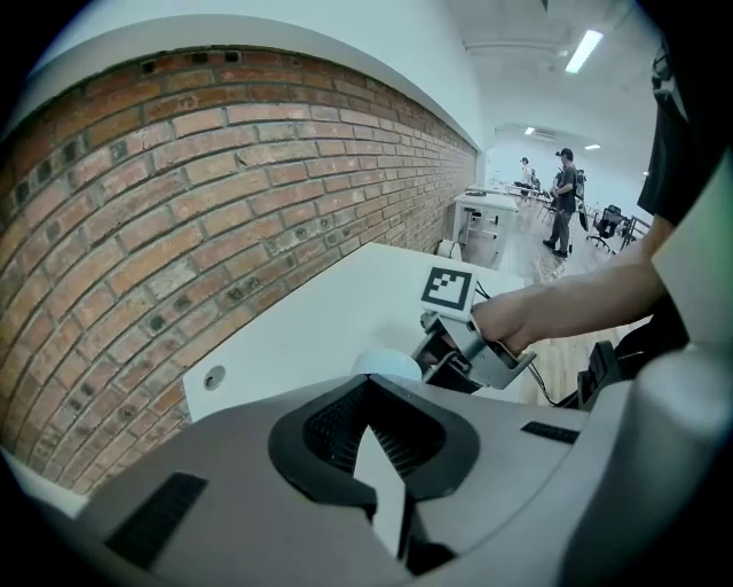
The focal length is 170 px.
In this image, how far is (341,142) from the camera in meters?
0.48

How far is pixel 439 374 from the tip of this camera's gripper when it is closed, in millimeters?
143

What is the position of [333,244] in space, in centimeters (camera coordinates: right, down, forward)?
(-10.9, -17.2, 60.6)

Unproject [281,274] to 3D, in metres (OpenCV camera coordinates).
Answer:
(-0.243, -0.053, 0.478)

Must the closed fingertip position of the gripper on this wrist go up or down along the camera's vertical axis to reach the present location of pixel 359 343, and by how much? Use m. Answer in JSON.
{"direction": "down", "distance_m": 0.052}

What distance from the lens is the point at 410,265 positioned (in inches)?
22.23

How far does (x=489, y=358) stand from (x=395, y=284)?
0.35 m

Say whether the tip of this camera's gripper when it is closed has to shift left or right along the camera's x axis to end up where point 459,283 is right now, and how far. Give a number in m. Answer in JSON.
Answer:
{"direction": "right", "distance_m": 0.101}

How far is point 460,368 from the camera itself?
7.77 inches

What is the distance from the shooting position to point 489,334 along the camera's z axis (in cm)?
15.9

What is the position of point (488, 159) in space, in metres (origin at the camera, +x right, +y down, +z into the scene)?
(2.603, -2.786, 2.647)

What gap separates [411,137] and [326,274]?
36.88 inches

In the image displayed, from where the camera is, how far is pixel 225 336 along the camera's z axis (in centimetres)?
38.3

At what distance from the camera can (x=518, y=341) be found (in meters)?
0.15

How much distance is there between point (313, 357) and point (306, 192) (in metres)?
0.45

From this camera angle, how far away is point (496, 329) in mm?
156

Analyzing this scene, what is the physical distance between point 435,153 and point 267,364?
5.331 ft

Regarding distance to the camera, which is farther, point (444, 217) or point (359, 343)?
point (444, 217)

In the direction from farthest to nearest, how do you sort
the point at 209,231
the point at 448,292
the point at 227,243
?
the point at 227,243 → the point at 209,231 → the point at 448,292

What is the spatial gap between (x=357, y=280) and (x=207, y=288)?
40.3 centimetres

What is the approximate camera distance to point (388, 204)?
799 mm

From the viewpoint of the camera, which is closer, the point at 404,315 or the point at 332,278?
the point at 404,315

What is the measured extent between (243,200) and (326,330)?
37.0 centimetres

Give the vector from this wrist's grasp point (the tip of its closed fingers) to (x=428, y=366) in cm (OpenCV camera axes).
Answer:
(6.4, 2.9, 6.8)

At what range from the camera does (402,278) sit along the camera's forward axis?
1.691 feet

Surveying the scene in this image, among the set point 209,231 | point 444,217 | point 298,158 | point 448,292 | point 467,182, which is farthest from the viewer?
point 467,182

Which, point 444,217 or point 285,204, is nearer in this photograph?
point 285,204
